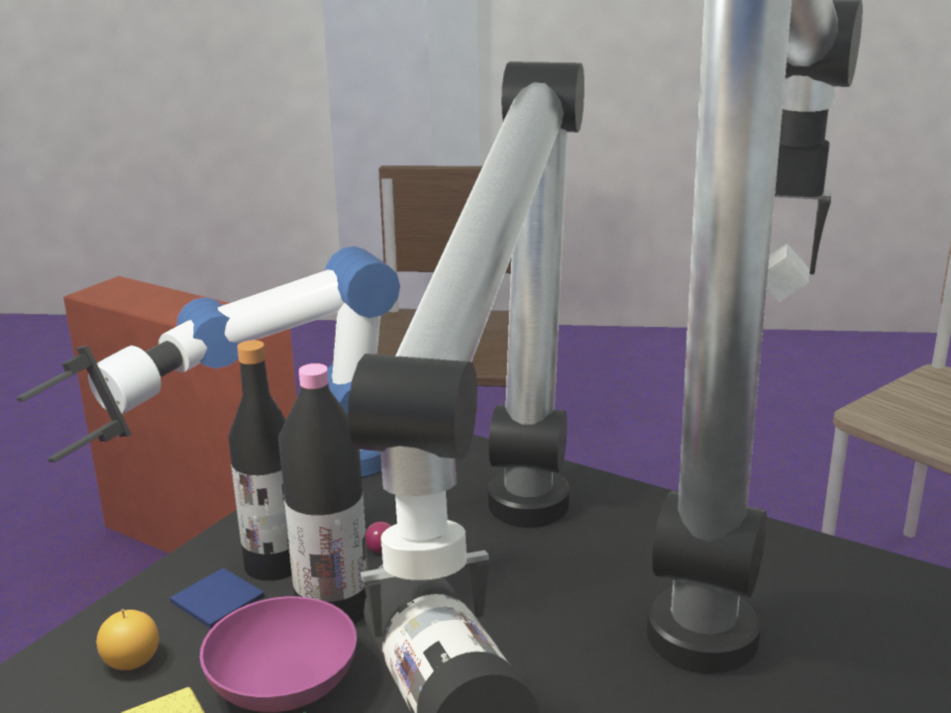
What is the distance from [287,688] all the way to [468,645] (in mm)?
366

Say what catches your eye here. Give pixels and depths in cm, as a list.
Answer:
- bowl (278, 653): 120.5 cm
- tile (216, 597): 129.7 cm

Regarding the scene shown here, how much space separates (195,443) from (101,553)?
18.57 inches

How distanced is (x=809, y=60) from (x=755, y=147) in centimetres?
31.4

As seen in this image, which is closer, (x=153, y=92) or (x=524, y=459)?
(x=524, y=459)

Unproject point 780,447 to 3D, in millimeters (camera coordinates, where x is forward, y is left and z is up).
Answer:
(3119, -878, -261)

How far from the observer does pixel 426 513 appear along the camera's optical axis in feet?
3.04

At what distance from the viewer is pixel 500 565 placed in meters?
1.36

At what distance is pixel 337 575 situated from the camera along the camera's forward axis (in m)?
1.22

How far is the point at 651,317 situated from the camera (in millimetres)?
3948

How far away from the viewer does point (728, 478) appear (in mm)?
1091

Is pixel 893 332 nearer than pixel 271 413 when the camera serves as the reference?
No

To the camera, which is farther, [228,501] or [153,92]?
[153,92]

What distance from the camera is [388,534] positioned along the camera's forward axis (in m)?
0.95

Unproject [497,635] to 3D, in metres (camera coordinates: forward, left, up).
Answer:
(1.235, -0.025, -0.318)

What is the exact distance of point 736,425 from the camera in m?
1.06

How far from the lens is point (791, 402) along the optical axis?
133.02 inches

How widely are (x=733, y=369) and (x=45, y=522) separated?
2.29 m
